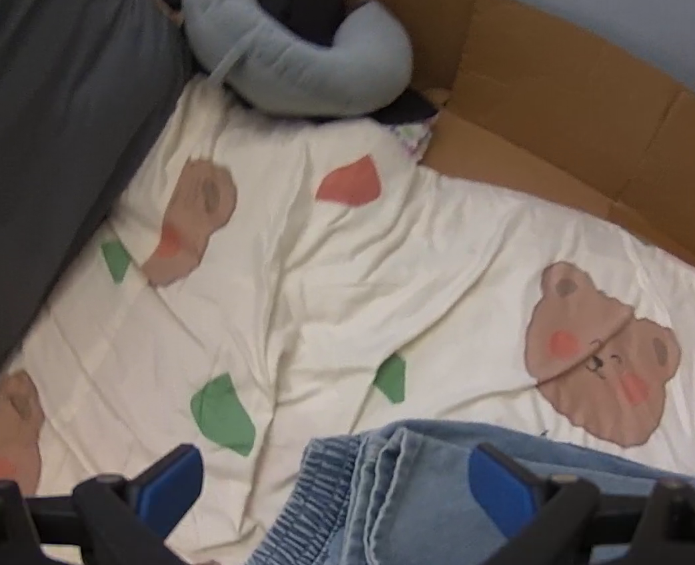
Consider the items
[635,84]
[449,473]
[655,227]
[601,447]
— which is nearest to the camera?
[449,473]

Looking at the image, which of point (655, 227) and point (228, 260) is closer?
point (228, 260)

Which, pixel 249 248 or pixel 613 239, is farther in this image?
pixel 613 239

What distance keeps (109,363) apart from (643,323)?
0.586 m

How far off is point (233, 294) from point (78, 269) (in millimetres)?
176

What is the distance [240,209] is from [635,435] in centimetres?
47.6

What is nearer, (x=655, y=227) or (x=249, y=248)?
(x=249, y=248)

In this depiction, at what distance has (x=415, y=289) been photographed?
49.8 cm

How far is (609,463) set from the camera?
405 mm

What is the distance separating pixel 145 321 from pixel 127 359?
0.136 ft

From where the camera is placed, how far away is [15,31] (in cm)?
30.1

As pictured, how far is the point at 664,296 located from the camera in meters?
0.540

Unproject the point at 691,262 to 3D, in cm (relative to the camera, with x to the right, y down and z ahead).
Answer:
(50.8, -4.5, 60.5)

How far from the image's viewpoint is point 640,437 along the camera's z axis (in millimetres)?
440

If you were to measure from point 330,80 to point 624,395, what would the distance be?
456 millimetres

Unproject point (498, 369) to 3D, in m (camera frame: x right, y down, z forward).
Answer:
(0.149, 0.083, 0.466)

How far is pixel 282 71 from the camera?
0.461m

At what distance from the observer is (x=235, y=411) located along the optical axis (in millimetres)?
410

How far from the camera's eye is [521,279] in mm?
524

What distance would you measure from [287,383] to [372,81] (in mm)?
337

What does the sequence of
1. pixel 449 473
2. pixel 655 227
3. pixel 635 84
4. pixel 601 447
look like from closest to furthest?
1. pixel 449 473
2. pixel 601 447
3. pixel 635 84
4. pixel 655 227

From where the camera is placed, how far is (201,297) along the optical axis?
0.461 m

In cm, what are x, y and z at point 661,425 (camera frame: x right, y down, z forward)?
(34.8, 14.5, 44.9)
